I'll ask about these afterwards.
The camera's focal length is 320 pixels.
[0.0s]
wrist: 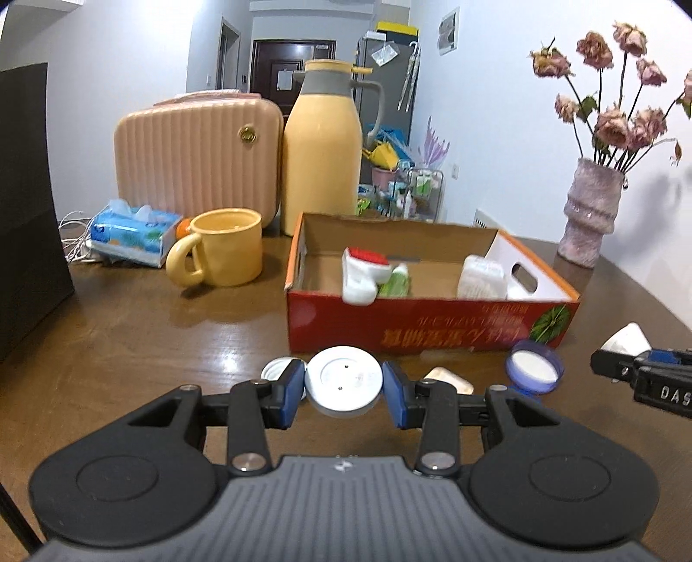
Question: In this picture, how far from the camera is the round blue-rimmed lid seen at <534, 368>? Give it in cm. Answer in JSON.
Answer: {"value_cm": 30.0}

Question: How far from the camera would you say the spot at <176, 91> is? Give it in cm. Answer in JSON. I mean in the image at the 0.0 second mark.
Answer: {"value_cm": 202.5}

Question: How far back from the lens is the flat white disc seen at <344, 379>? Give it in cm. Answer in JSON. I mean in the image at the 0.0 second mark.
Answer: {"value_cm": 13.7}

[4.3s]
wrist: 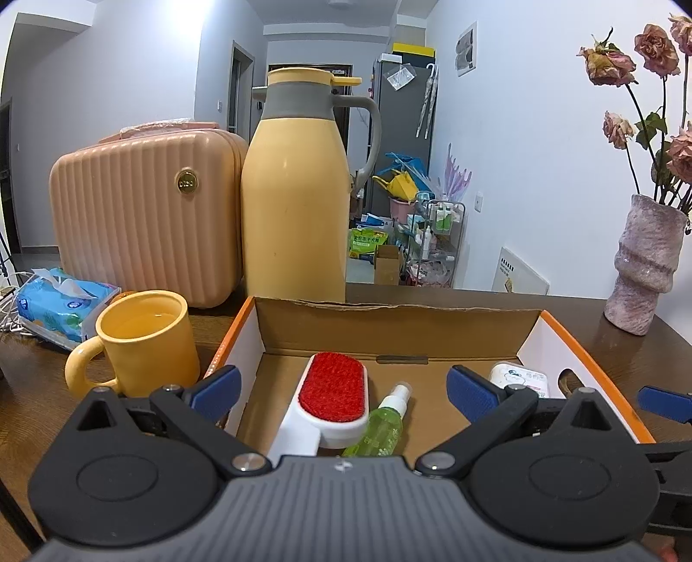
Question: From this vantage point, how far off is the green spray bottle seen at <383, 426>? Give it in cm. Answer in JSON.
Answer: {"value_cm": 22.5}

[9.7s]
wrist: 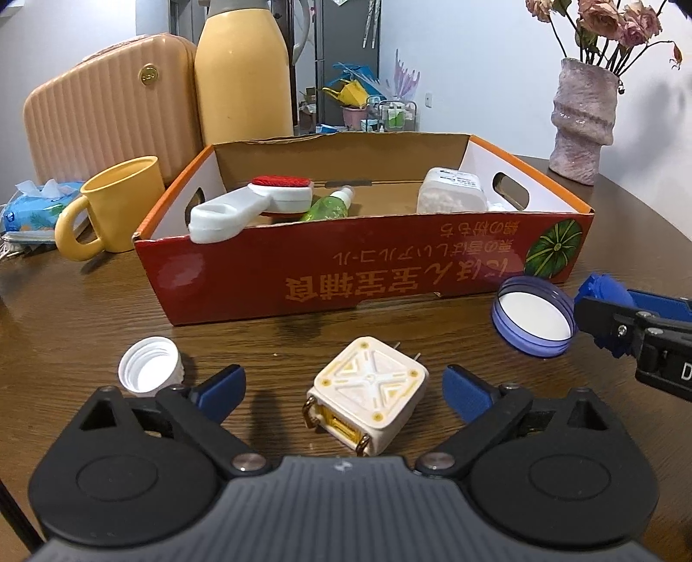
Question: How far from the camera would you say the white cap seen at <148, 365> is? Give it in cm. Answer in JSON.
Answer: {"value_cm": 15.8}

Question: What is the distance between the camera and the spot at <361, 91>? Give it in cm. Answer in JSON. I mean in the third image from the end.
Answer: {"value_cm": 260.5}

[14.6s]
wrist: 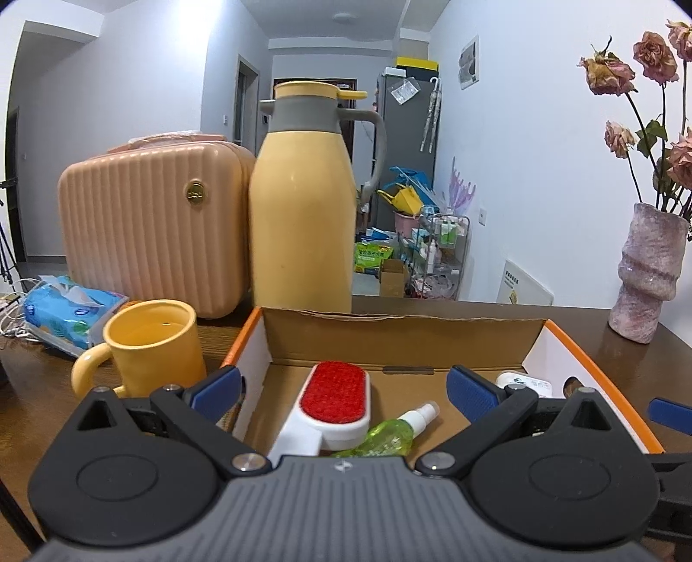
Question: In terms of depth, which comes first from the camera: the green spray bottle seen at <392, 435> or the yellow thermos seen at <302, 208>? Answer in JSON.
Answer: {"value": "green spray bottle"}

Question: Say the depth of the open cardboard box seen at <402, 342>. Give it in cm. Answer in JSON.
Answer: {"value_cm": 33.4}

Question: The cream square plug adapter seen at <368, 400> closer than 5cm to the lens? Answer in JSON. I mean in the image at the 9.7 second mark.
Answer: {"value": false}

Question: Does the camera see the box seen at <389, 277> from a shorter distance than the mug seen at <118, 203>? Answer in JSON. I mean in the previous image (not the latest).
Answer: {"value": true}

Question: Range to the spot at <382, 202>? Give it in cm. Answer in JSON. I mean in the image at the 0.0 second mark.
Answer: {"value_cm": 259.9}

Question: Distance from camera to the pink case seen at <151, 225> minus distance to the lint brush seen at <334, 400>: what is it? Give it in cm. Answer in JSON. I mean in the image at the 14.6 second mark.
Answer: {"value_cm": 12.6}

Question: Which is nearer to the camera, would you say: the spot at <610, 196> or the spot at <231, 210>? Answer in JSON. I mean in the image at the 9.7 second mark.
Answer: {"value": "spot at <231, 210>"}

